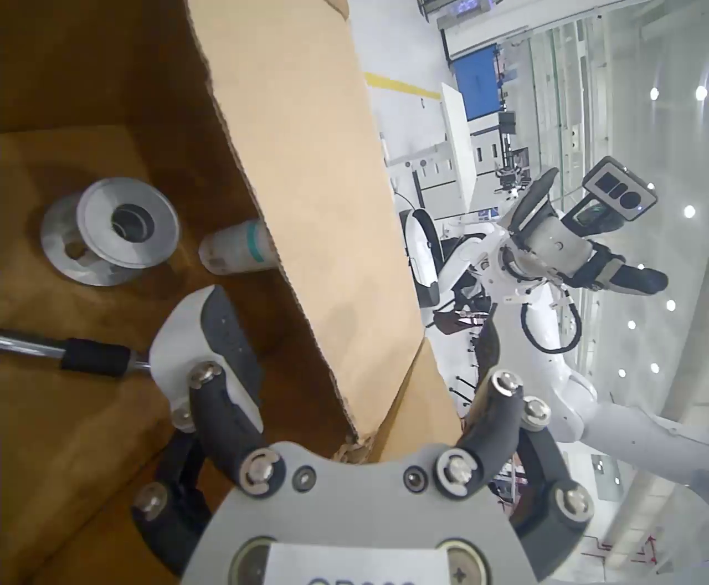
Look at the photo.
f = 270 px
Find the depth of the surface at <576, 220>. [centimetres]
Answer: 29.1 cm
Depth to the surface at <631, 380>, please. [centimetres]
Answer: 477.1 cm
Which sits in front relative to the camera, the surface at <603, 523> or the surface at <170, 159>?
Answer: the surface at <170, 159>
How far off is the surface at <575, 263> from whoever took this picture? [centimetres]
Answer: 24.7 cm
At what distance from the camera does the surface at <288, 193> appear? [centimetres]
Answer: 11.7 cm
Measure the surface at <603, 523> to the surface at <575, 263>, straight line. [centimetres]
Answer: 705.0 cm
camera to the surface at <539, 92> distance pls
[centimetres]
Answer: 465.5 cm
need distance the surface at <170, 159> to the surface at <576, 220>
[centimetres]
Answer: 40.6 cm
